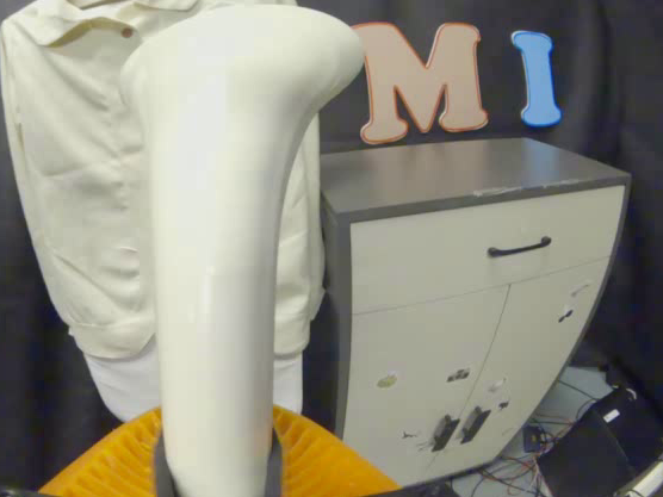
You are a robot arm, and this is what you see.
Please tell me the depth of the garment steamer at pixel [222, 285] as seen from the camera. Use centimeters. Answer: 9.5
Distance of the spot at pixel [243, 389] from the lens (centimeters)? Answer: 9.5
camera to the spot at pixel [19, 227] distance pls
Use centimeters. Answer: 52.0
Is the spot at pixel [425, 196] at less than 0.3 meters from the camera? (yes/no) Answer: No.
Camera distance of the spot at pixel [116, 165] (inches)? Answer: 15.9
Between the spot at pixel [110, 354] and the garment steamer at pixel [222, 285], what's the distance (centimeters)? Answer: 49.6
